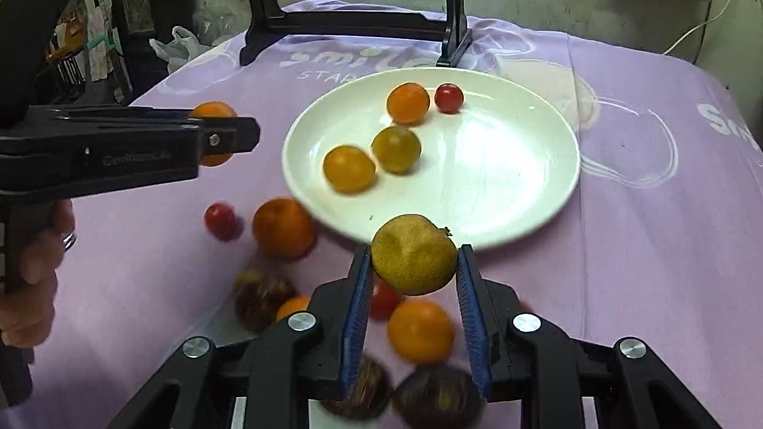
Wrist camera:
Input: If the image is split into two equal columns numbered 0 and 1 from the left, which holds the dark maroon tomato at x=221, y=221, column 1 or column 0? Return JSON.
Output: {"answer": "column 0"}
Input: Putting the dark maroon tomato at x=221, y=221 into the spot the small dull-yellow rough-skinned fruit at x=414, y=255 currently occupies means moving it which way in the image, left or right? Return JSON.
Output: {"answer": "right"}
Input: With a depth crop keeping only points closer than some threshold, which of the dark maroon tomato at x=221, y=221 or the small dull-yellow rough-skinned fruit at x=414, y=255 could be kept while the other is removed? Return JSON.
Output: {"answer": "the small dull-yellow rough-skinned fruit"}
